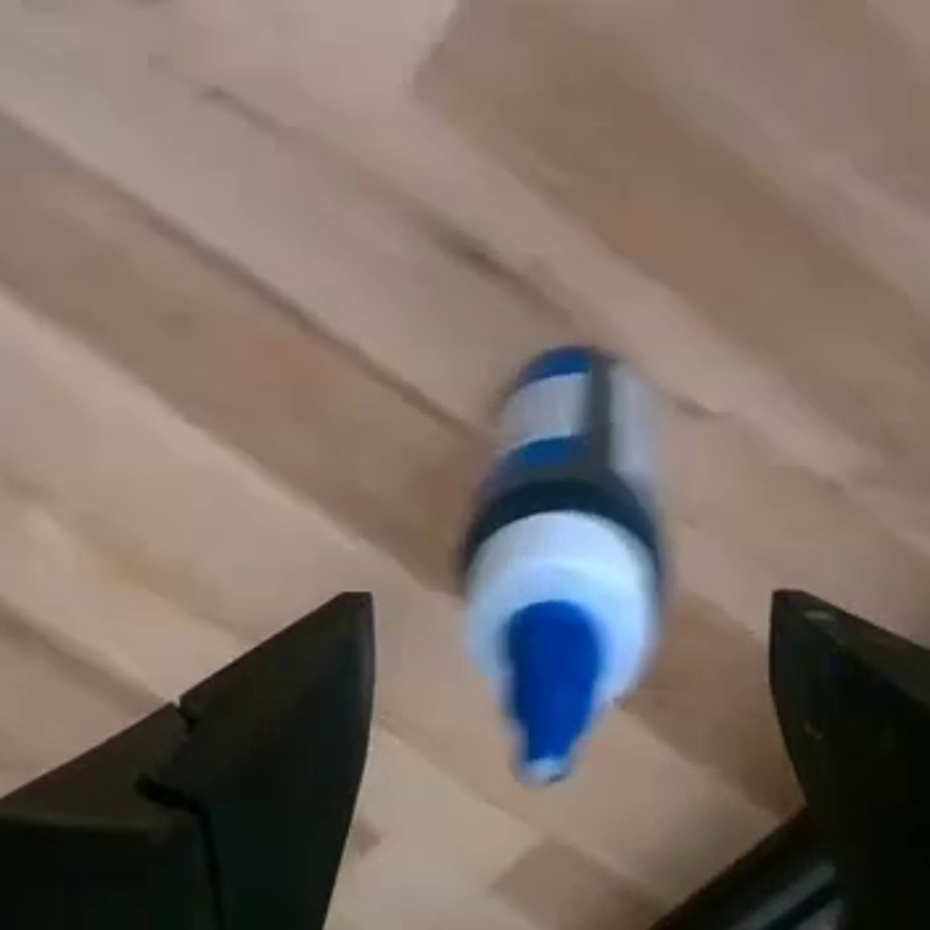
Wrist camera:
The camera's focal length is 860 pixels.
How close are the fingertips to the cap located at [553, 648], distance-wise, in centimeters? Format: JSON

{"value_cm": 0.8}

